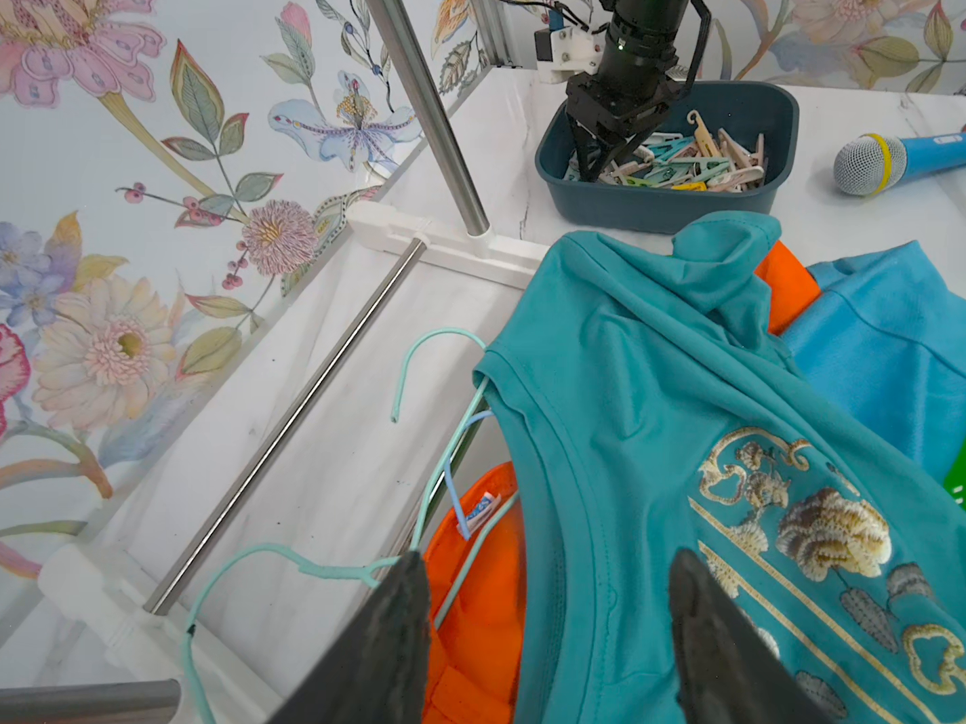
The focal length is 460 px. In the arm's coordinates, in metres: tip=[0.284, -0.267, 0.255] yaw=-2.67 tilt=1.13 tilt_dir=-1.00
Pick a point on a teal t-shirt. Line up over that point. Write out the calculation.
Teal t-shirt: pixel (646, 415)
Going straight down, the gripper lands at: (610, 633)
Gap right in the image ~ 0.026 m
Gap up in the image ~ 0.089 m
Image right, in the arm's axes = (cos(yaw), sin(yaw)) = (cos(-2.67), sin(-2.67)) = (-0.891, -0.454)
Image up, in the arm's axes = (-sin(yaw), cos(yaw)) = (0.454, -0.891)
Move = gap right * image right + gap up * image up = 0.026 * (-0.891, -0.454) + 0.089 * (0.454, -0.891) = (0.017, -0.091) m
New position = tip + move = (0.284, -0.267) + (0.017, -0.091) = (0.301, -0.358) m
Length of the move = sqrt(0.017**2 + (-0.091)**2) = 0.093 m
Already lined up (within 0.02 m)? 0.093 >= 0.02, so no
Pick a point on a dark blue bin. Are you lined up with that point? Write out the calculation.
Dark blue bin: pixel (651, 211)
Going straight down, the gripper lands at: (610, 633)
Gap right in the image ~ 0.058 m
Gap up in the image ~ 0.322 m
Image right, in the arm's axes = (cos(yaw), sin(yaw)) = (cos(-2.67), sin(-2.67)) = (-0.891, -0.454)
Image up, in the arm's axes = (-sin(yaw), cos(yaw)) = (0.454, -0.891)
Move = gap right * image right + gap up * image up = 0.058 * (-0.891, -0.454) + 0.322 * (0.454, -0.891) = (0.095, -0.313) m
New position = tip + move = (0.284, -0.267) + (0.095, -0.313) = (0.379, -0.580) m
Length of the move = sqrt(0.095**2 + (-0.313)**2) = 0.327 m
Lined up (within 0.02 m)? 0.327 >= 0.02, so no
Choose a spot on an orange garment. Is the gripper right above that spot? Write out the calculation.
Orange garment: pixel (475, 592)
Going straight down, the gripper lands at: (610, 633)
Gap right in the image ~ -0.066 m
Gap up in the image ~ 0.019 m
Image right, in the arm's axes = (cos(yaw), sin(yaw)) = (cos(-2.67), sin(-2.67)) = (-0.891, -0.454)
Image up, in the arm's axes = (-sin(yaw), cos(yaw)) = (0.454, -0.891)
Move = gap right * image right + gap up * image up = -0.066 * (-0.891, -0.454) + 0.019 * (0.454, -0.891) = (0.067, 0.013) m
New position = tip + move = (0.284, -0.267) + (0.067, 0.013) = (0.351, -0.254) m
Length of the move = sqrt(0.067**2 + 0.013**2) = 0.068 m
Lined up (within 0.02 m)? 0.068 >= 0.02, so no
